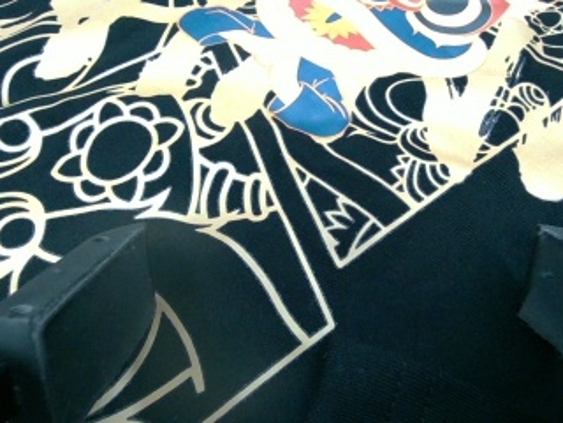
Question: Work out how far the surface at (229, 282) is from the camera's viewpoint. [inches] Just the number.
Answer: 3

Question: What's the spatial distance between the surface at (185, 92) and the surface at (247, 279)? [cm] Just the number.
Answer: 6

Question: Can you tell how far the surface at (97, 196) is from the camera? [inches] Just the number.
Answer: 4

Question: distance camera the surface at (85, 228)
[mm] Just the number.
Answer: 94

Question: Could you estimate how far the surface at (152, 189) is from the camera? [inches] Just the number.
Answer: 4

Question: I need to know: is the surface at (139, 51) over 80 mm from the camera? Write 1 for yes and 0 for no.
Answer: 1

